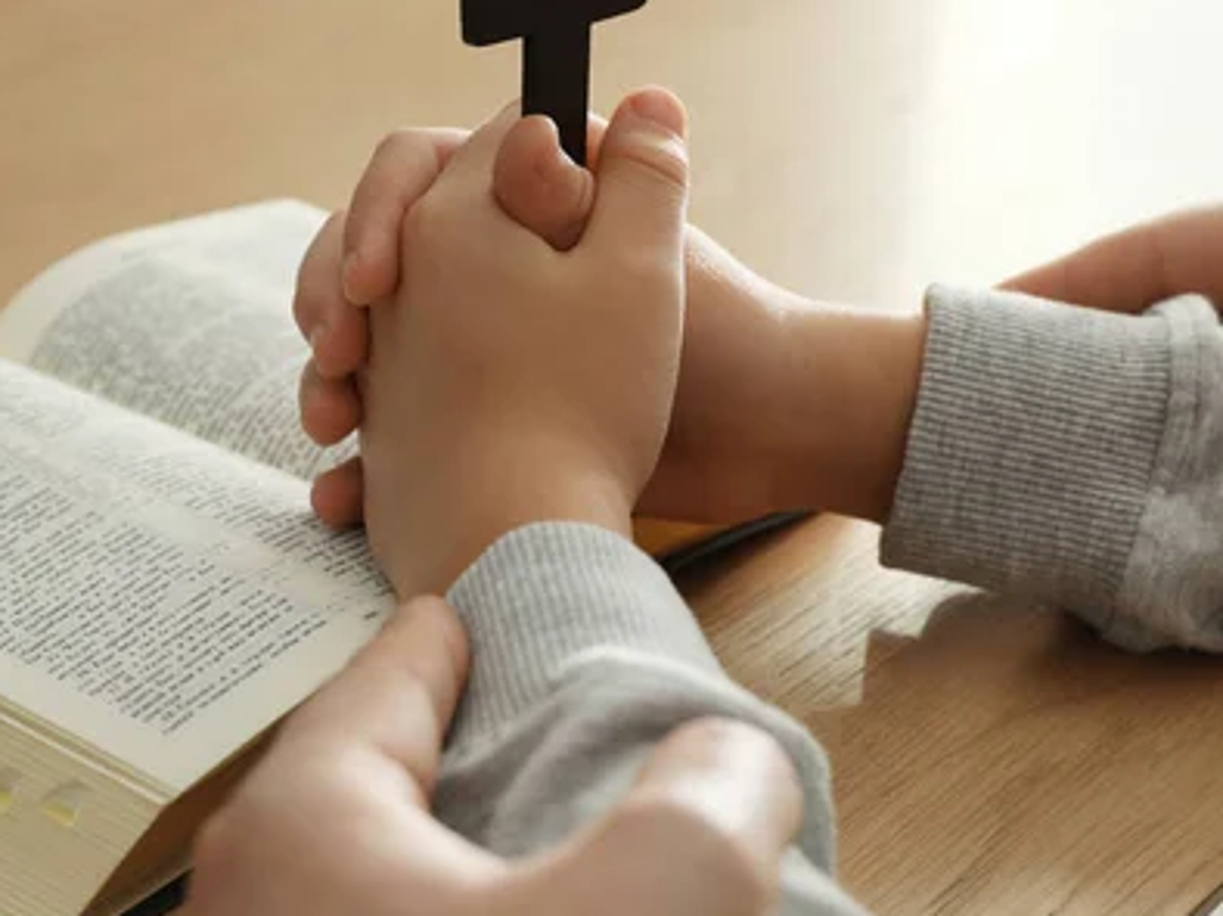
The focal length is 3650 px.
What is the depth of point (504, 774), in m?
0.760
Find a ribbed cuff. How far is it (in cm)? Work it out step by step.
Pixel: (1032, 445)
Opposite edges: (994, 588), (1066, 308)
Span in pixels = √((1066 - 994)² + (588 - 308)²) = 289 px
Physical span ≈ 7.1 cm
Depth = focal length · physical span / span in pixels = 3650 · 7.1 / 289 = 89.7 cm
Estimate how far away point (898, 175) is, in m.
1.147
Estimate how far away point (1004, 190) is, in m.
1.135
